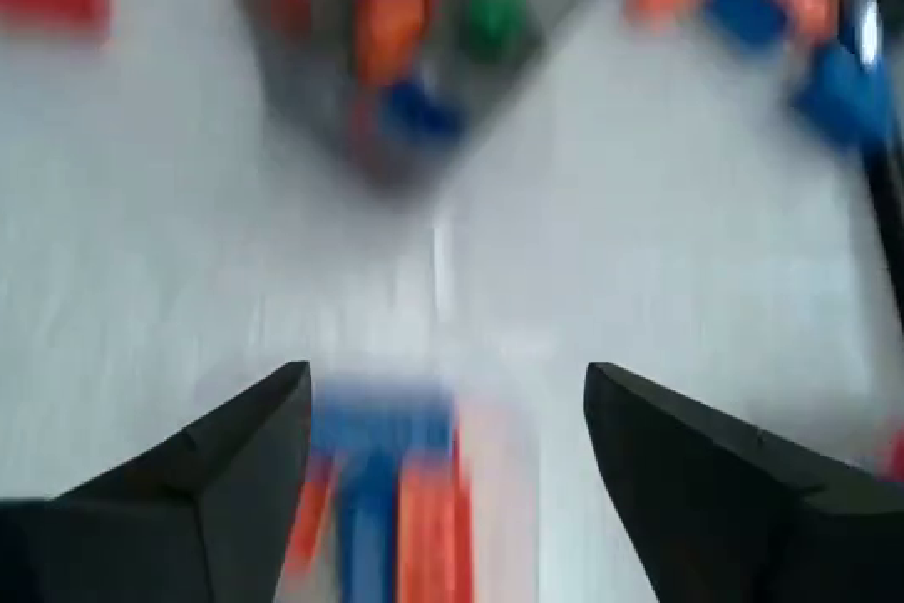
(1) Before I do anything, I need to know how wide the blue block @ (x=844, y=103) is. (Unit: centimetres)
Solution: 6.8 centimetres
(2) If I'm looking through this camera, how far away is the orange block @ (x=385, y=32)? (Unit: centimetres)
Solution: 32.5 centimetres
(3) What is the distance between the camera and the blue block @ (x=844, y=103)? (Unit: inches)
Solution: 14.7 inches
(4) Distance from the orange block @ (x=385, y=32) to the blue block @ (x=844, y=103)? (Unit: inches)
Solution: 12.7 inches
